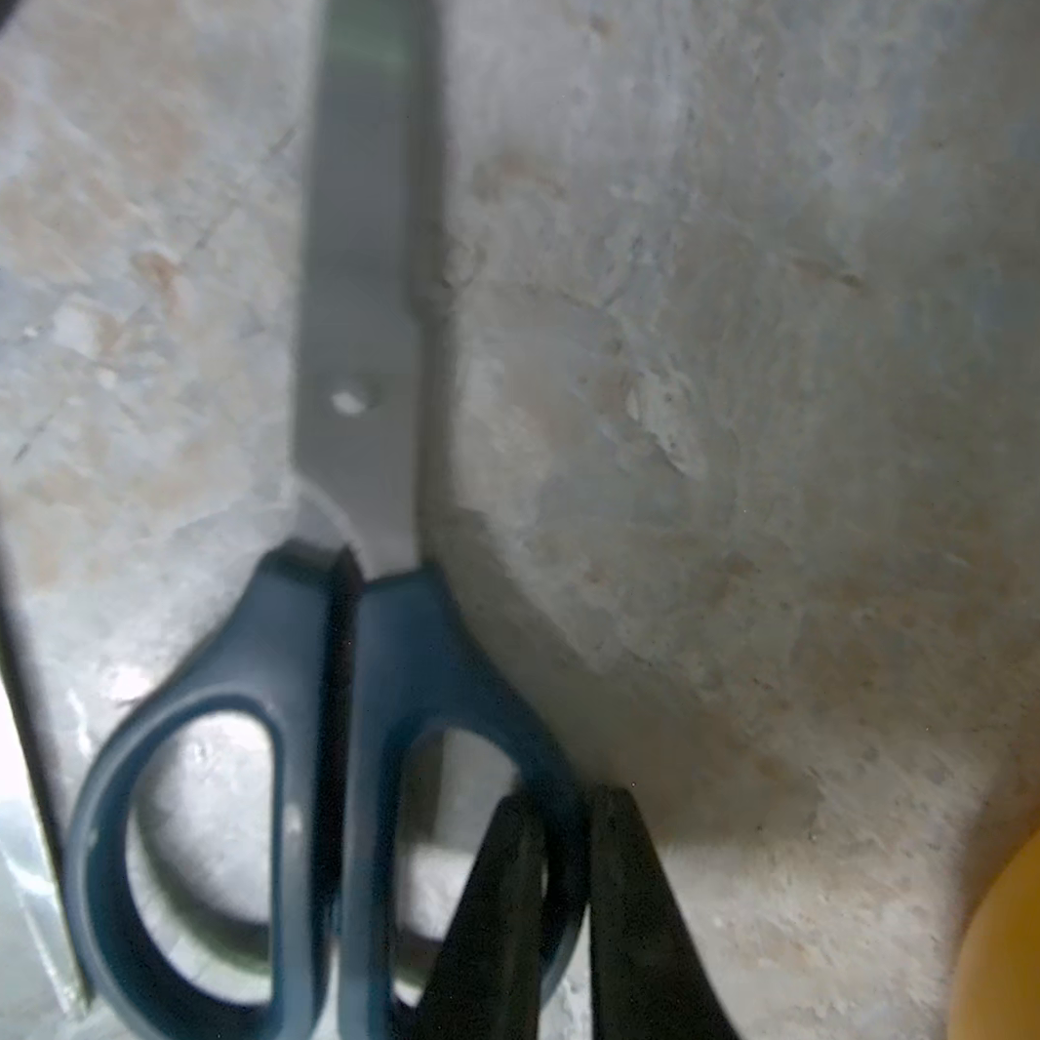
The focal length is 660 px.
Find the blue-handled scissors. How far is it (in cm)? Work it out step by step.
Pixel: (421, 681)
Opposite edges: (326, 17), (326, 980)
Size in pixels = 980 − 17 = 963 px
Physical size ≈ 11.8 cm
Depth = focal length × physical size / size in pixels = 660 × 11.8 / 963 = 8.1 cm
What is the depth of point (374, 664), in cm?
8.5
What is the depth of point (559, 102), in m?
0.079
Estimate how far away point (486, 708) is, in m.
0.087
